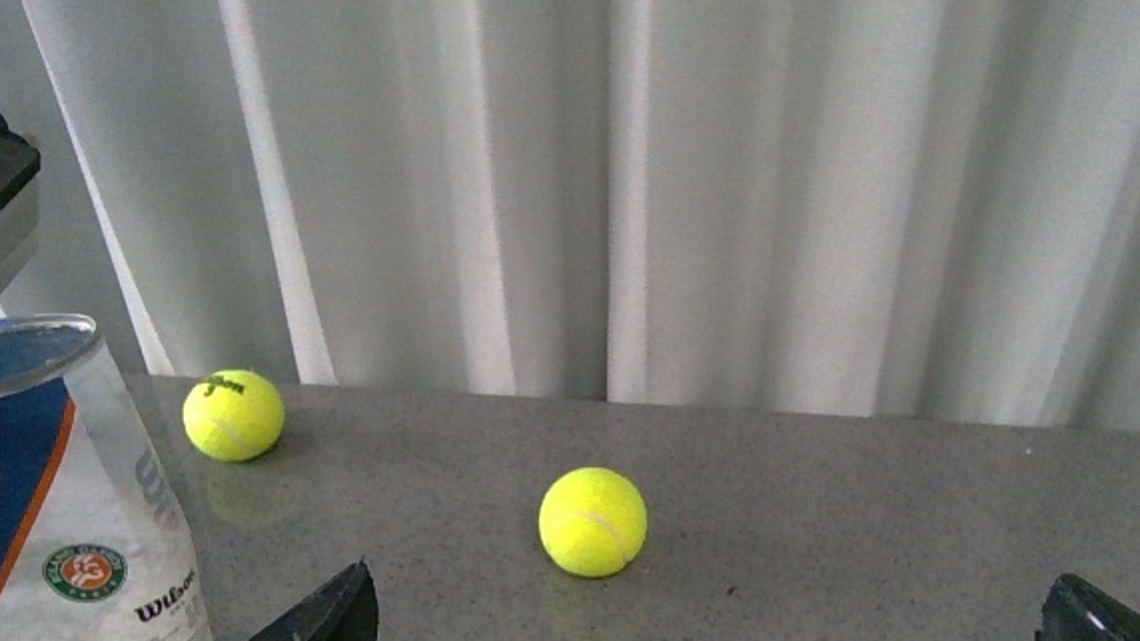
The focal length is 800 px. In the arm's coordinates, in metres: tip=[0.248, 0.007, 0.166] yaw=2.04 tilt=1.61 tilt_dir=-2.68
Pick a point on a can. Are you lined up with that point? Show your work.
Can: pixel (86, 544)
Where the gripper would land if it went straight down: below the picture
Gap right in the picture ≈ -0.205 m
Gap up in the picture ≈ 0.151 m
Picture right, in the arm's axes = (cos(yaw), sin(yaw)) = (cos(2.04), sin(2.04)) = (-0.452, 0.892)
Picture up, in the arm's axes = (-sin(yaw), cos(yaw)) = (-0.892, -0.452)
Move = gap right · picture right + gap up · picture up = -0.205 · (-0.452, 0.892) + 0.151 · (-0.892, -0.452) = (-0.042, -0.251) m
Goal = tip + move = (0.248, 0.007) + (-0.042, -0.251) = (0.206, -0.244) m
Length of the move = √((-0.042)² + (-0.251)²) = 0.254 m
Lined up (within 0.02 m)? 0.254 ≥ 0.02, so no
